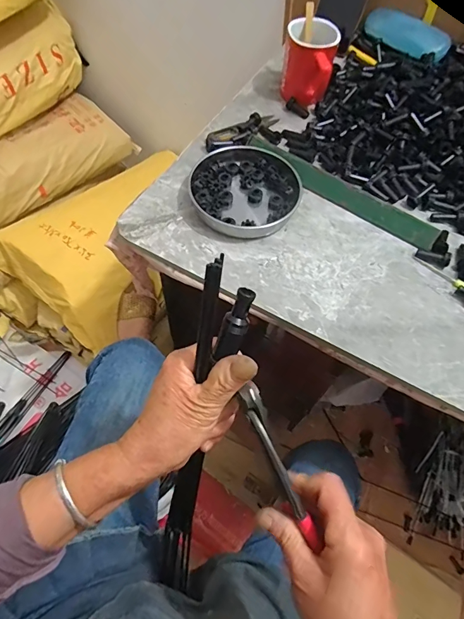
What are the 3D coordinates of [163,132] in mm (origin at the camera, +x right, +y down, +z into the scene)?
(-282, -727, 1601)

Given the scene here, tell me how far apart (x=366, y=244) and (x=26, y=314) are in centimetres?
108.3

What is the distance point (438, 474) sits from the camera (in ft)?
3.58

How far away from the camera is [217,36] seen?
1442mm

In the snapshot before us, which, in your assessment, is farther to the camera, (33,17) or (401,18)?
(33,17)

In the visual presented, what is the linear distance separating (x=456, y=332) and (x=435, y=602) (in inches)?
37.08

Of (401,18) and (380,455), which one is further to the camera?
(380,455)

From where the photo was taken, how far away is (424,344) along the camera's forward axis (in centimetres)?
42.5

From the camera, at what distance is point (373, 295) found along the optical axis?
1.488 ft

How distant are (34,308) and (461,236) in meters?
1.15

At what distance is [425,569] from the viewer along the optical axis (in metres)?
1.02

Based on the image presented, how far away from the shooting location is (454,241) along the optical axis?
0.50 m

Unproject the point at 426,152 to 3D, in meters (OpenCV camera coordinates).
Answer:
(0.274, -0.221, 0.550)

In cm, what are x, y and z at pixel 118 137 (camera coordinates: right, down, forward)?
(-34.8, -52.8, 119.4)

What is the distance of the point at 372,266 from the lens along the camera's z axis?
0.47m

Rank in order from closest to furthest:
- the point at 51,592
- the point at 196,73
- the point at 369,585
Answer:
the point at 369,585 → the point at 51,592 → the point at 196,73

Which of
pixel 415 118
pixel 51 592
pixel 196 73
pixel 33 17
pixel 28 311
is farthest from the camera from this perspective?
pixel 196 73

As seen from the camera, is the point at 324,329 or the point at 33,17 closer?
the point at 324,329

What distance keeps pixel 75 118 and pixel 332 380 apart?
105.0 centimetres

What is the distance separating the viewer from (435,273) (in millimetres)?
481

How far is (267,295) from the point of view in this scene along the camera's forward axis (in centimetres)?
44.4

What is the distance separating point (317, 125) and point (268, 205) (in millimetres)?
175

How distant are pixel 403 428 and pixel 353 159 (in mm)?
943
